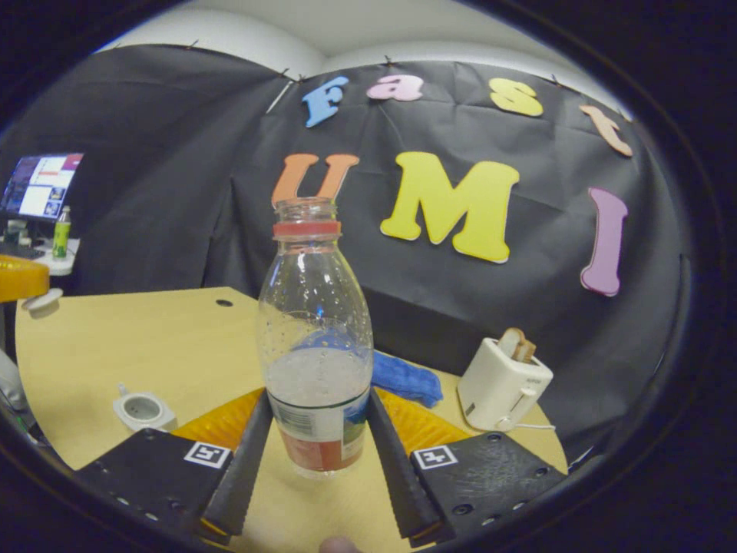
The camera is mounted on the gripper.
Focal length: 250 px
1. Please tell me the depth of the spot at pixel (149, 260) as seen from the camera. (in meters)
about 0.716 m
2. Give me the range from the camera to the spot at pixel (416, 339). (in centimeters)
about 63.4 cm
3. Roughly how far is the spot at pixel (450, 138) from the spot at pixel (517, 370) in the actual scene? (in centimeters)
about 72.6 cm
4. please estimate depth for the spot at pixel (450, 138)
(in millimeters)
about 635 mm
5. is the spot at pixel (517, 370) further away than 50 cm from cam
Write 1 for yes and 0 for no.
0
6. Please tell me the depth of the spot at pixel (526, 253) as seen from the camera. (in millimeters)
about 524 mm
